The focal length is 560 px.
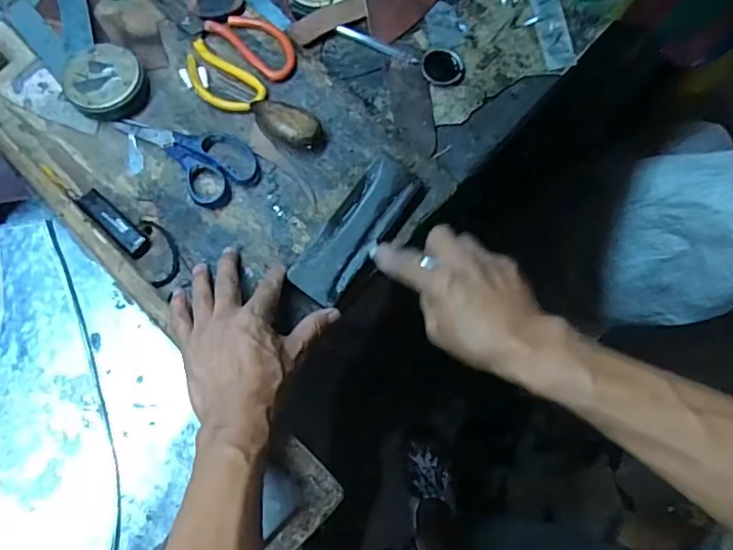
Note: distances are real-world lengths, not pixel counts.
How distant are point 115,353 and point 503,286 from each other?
1.059 ft

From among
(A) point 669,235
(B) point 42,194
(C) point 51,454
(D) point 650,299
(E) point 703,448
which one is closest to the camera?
(E) point 703,448

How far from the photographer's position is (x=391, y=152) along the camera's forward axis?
0.545 m

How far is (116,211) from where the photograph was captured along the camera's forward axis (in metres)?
0.528

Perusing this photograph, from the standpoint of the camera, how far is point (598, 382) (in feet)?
1.241

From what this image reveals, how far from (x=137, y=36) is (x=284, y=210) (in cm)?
25.1

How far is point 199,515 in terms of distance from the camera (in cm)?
32.7

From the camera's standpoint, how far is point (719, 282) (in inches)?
32.59

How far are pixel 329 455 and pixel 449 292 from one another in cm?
96.2

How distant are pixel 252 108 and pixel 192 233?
13.6cm

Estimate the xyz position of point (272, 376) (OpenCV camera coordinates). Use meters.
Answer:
(-0.071, 0.077, 0.423)

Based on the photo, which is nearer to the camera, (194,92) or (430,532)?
(194,92)

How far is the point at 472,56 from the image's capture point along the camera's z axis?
59.0 centimetres

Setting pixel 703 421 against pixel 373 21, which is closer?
pixel 703 421

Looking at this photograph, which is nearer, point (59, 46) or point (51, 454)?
point (51, 454)

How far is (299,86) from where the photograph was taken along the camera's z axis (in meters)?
0.559

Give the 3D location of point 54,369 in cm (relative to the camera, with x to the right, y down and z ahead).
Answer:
(-26.2, 7.9, 46.6)

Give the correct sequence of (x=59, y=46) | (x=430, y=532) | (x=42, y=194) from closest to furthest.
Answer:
(x=42, y=194) → (x=59, y=46) → (x=430, y=532)

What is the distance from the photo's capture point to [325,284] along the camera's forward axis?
0.501 metres

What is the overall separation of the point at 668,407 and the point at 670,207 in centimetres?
53.0

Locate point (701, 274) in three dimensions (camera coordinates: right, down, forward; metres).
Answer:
(0.506, -0.001, 0.855)

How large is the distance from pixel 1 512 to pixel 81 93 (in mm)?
373

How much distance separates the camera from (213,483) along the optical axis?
34.5cm
